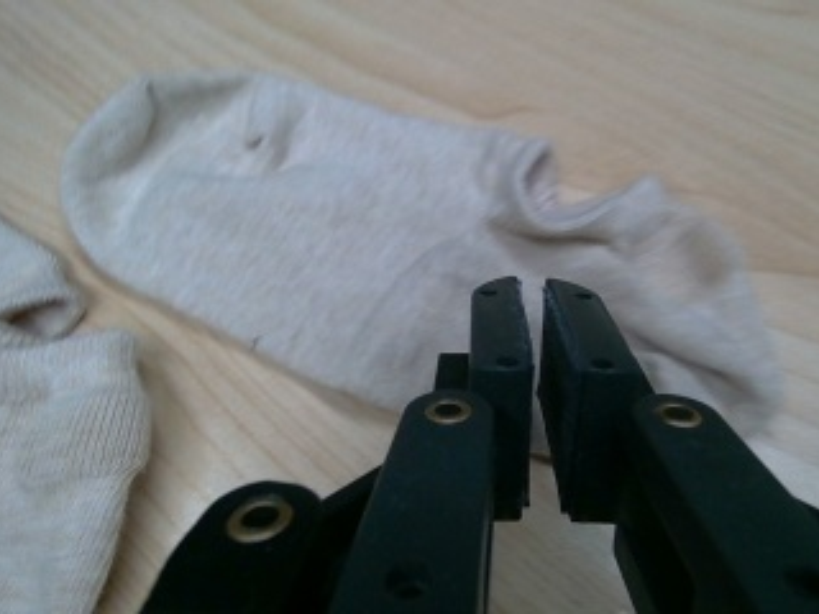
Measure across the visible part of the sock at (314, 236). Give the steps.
Physical span ≈ 18.2 cm
Endpoints: (65, 176), (769, 348)
Span in the image = √((769 − 65)² + (348 − 176)²) = 725 px
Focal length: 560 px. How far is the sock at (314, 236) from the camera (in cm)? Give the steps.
Depth = focal length × physical span ÷ span in the image = 560 × 18.2 ÷ 725 = 14.1 cm
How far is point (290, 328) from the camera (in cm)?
12.9
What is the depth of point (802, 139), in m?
0.16
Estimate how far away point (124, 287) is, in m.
0.14
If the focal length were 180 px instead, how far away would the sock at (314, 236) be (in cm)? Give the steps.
Depth = focal length × physical span ÷ span in the image = 180 × 18.2 ÷ 725 = 4.5 cm
